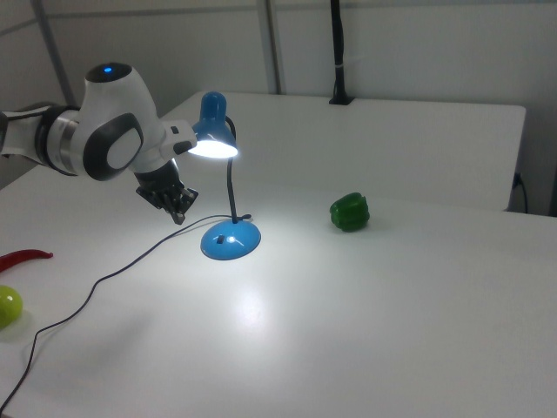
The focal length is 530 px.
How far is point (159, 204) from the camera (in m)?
1.009
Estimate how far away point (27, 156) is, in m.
0.805
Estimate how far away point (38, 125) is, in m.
0.790
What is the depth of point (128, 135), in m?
0.789
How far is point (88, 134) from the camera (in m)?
0.756
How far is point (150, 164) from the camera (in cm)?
88.7
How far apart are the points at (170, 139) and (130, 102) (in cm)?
10.9
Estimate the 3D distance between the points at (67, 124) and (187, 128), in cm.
20.9
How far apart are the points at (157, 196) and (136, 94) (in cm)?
23.8
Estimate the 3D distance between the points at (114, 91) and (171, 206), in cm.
28.3
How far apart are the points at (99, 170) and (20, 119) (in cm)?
13.6
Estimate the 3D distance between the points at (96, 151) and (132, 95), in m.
0.106
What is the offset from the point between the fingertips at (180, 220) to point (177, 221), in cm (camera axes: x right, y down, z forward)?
-0.4, 0.1, -1.6
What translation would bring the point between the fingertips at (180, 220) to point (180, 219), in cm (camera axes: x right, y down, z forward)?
0.4, -0.4, -2.0
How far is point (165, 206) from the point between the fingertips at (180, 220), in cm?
5.7
